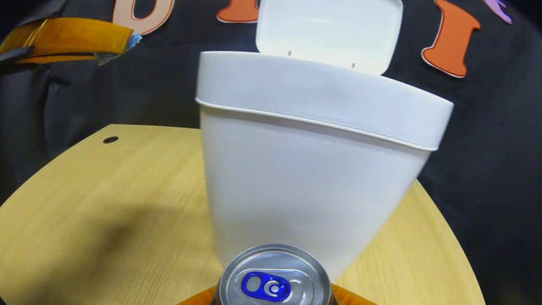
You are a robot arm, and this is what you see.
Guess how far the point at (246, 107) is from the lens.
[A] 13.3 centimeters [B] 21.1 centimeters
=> A
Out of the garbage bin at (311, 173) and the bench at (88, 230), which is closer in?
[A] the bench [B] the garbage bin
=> B
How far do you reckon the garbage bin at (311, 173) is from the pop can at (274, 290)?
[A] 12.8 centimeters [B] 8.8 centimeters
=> B
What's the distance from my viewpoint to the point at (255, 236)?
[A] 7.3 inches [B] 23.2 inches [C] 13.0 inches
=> A
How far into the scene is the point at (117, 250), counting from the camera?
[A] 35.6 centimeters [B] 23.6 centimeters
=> B
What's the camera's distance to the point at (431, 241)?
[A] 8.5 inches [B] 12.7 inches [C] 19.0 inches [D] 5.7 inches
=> B
